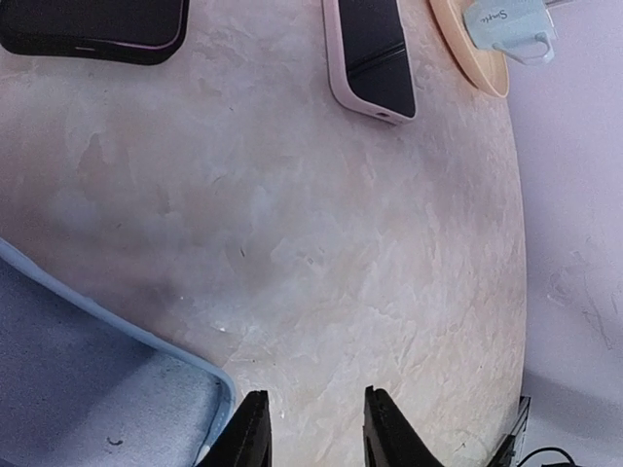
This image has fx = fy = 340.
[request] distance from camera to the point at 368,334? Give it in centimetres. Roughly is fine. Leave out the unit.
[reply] 19
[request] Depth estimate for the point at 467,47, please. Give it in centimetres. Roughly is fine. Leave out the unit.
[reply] 28
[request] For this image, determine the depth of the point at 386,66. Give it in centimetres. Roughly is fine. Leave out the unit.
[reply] 20
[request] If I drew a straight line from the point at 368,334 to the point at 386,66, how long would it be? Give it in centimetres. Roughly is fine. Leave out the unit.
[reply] 17
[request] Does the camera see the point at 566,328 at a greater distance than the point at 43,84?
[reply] yes
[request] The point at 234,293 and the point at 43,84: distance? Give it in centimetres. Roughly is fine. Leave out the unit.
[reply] 11
